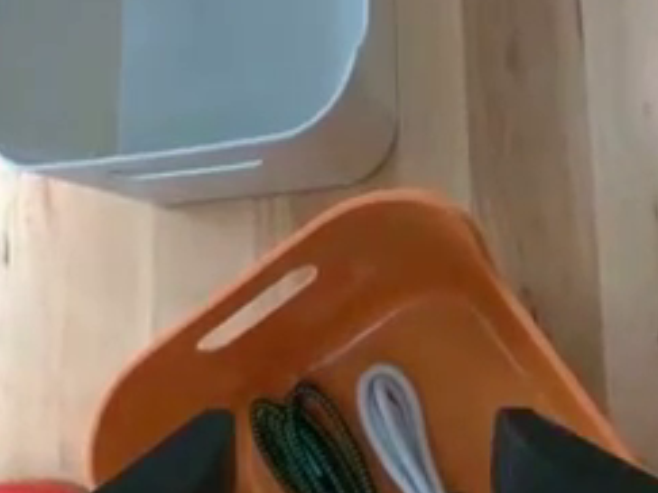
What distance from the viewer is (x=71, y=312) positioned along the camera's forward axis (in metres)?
0.383

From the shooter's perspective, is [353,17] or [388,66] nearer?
[388,66]

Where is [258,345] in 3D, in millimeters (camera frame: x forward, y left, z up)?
(305, 25, -35)

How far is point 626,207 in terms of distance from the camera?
0.315 metres

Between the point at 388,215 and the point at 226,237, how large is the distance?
116 millimetres

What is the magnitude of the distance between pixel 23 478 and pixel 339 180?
0.190 metres

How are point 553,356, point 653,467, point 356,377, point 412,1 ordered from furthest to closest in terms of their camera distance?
point 412,1
point 356,377
point 653,467
point 553,356

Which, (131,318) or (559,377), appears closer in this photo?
(559,377)

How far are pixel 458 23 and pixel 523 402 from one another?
149 millimetres

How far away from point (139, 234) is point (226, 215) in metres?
0.042

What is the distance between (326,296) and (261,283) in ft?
0.113

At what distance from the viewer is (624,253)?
1.024ft

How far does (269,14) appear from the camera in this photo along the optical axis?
37.9cm

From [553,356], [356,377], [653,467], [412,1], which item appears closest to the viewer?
[553,356]

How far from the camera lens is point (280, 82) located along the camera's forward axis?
1.217 ft

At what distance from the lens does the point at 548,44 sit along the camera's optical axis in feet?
1.106

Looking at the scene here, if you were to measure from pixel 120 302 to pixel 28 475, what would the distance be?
0.283 ft

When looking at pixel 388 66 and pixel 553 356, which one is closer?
pixel 553 356

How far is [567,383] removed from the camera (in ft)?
0.852

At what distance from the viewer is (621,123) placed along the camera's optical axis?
0.322 meters

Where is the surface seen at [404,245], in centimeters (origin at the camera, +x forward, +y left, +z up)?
(28.7, -2.4, 0.0)

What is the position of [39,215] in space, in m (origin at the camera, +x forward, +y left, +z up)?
(0.400, 0.133, 0.014)

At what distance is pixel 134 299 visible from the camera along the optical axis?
37.4cm
